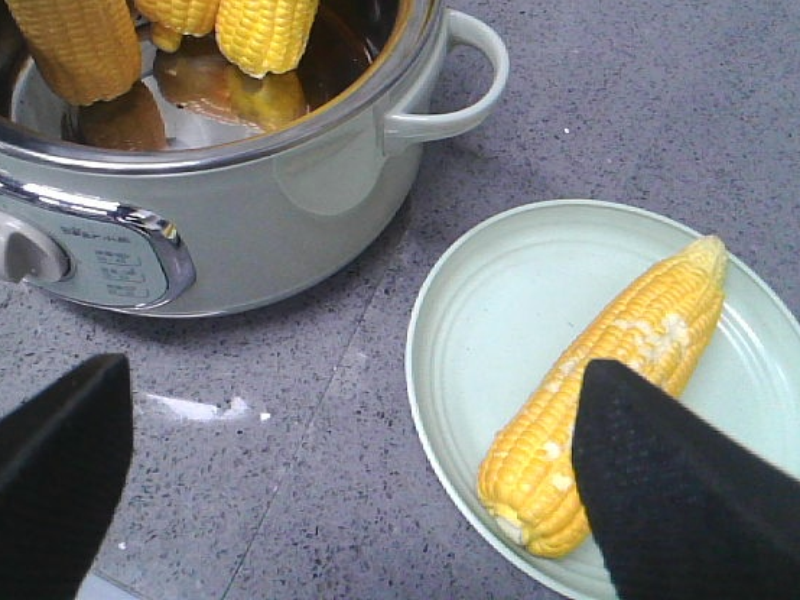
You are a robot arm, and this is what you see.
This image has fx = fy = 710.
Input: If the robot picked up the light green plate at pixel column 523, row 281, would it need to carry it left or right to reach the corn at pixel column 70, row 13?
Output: left
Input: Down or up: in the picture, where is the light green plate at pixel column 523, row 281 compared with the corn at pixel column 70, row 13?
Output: down
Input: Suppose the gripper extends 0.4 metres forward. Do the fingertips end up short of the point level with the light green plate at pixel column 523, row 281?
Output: no
